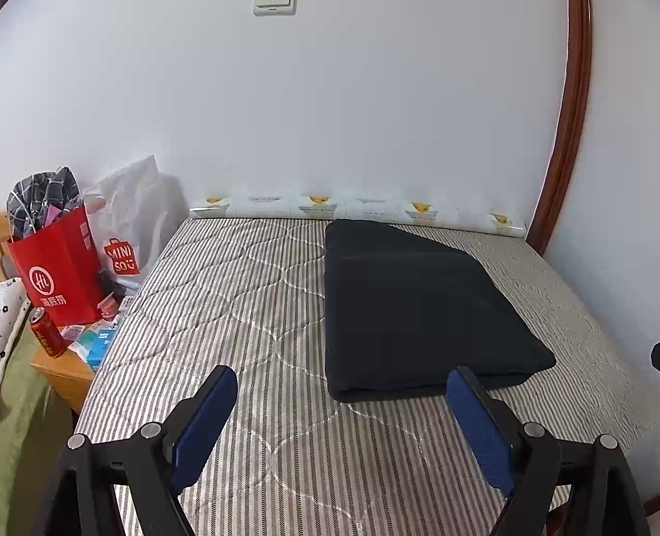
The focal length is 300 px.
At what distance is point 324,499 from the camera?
0.665 ft

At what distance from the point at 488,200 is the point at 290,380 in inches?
27.39

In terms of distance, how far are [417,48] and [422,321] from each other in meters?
0.590

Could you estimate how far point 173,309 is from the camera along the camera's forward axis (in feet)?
1.287

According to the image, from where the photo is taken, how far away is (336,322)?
321 mm

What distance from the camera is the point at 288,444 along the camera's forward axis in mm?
249

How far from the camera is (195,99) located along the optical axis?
0.535 metres

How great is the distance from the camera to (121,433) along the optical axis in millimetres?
223

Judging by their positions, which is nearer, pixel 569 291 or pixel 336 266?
pixel 336 266

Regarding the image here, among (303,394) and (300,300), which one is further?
(300,300)

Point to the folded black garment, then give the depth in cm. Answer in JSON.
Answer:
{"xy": [418, 306], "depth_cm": 33.0}

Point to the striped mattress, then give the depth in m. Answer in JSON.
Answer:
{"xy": [231, 301], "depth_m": 0.421}

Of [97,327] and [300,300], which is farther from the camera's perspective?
[97,327]

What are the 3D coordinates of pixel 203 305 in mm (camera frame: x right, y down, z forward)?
(-187, 53, 408)

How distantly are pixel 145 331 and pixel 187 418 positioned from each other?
35.7cm

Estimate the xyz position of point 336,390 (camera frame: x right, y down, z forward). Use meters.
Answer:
(0.006, 0.116, 0.266)

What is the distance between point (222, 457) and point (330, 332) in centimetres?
17.6

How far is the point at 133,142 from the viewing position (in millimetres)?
560

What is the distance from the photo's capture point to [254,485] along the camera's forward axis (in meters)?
0.208
